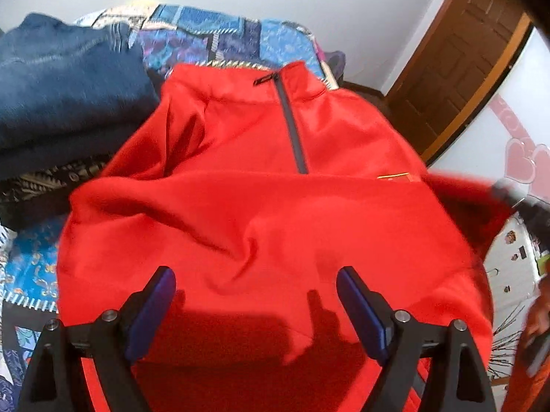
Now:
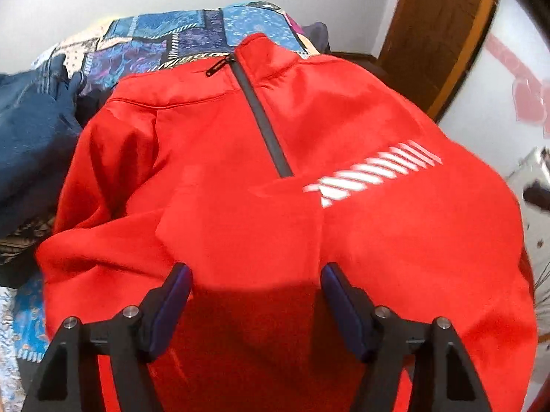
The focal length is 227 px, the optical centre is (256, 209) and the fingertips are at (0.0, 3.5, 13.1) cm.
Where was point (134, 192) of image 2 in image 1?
[179, 164]
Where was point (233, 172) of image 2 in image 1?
[265, 168]
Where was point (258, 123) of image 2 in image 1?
[290, 134]
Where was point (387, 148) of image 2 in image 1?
[383, 174]
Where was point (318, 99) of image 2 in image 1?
[338, 126]
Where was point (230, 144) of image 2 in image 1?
[265, 145]
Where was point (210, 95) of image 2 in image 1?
[255, 101]
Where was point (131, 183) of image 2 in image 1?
[180, 155]
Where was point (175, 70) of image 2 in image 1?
[227, 71]
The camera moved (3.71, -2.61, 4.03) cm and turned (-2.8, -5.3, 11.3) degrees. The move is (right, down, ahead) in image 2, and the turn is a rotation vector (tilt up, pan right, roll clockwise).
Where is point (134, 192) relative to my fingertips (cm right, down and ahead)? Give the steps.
Match in image 1: (179, 164)
Lens distortion: too large to triangulate
Depth by eye ≈ 15.7 cm
Right of the camera ≈ -9.4 cm
Down from the camera ≈ -1.3 cm
Offset = (right, down, depth) - fingertips = (-9.4, -1.3, 15.7) - (0.0, 3.5, 13.1) = (-9.4, -4.8, 2.6) cm
Between the fingers? no
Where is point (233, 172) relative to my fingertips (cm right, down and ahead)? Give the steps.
Match in image 1: (265, 168)
Lens distortion: small
With the camera's turn undone = (265, 168) rotated by (2.8, 5.3, -11.3) degrees = (277, 153)
Shift in x = 277 - 233 = 44 px
Pixels from centre = 277 - 256 = 21 px
Depth = (focal length · move right - pixels from centre · move ahead) / shift = (227 · 3.71 - 21 · 4.03) / 44 = (842.17 - 84.63) / 44 = 757.54 / 44 = 17.2 cm
Right of the camera = (x - centre x) · depth / focal length = (233 - 256) · 17.2 / 227 = -1.7 cm
Down from the camera = (y - centre y) · depth / focal length = (172 - 209) · 17.2 / 227 = -2.8 cm
Offset = (right, down, depth) - fingertips = (-1.7, -2.8, 17.2) - (0.0, 3.5, 13.1) = (-1.7, -6.3, 4.1) cm
Between the fingers? no
